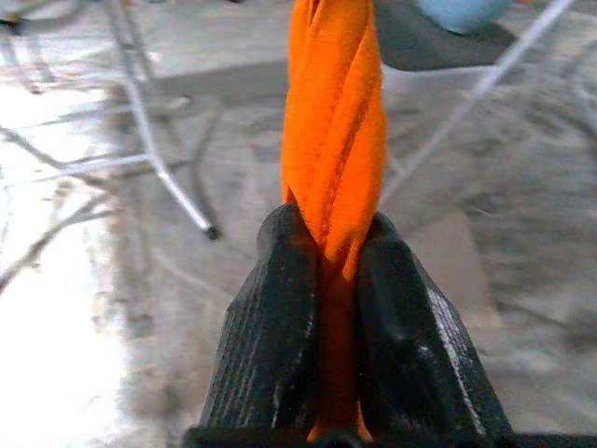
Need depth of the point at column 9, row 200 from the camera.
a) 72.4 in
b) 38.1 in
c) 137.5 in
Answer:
b
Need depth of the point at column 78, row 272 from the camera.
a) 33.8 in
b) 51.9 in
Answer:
a
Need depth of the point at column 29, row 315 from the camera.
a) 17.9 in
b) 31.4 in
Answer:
b
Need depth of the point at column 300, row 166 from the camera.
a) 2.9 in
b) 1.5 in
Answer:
a
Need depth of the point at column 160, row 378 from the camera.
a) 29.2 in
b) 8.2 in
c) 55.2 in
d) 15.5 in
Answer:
a
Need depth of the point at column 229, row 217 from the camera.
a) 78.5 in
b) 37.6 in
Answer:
b
